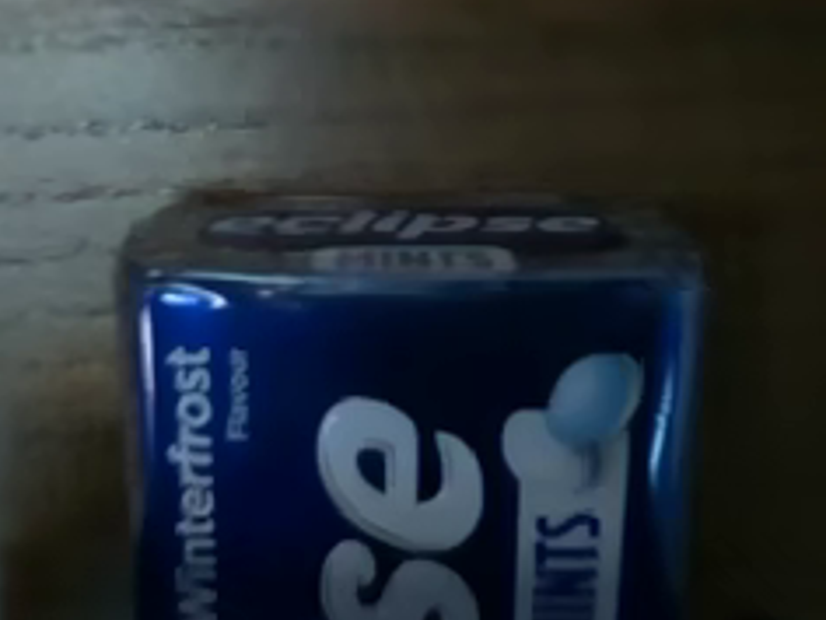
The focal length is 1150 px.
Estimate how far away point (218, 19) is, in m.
0.09
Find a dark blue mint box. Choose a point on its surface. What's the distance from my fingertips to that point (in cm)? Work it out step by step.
Where the fingertips would meet: at (357, 608), depth ~ 9.9 cm
Dark blue mint box: at (411, 362), depth ~ 7.6 cm
Forward = object depth - fingertip depth = 7.6 - 9.9 = -2.3 cm
Right of the fingertips ~ 0.4 cm
Down from the fingertips ~ -2.3 cm
Straight-line distance = sqrt(forward**2 + right**2 + down**2) = sqrt((-2.3)**2 + 0.4**2 + (-2.3)**2) = 3.3 cm
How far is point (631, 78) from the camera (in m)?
0.09
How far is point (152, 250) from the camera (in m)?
0.08
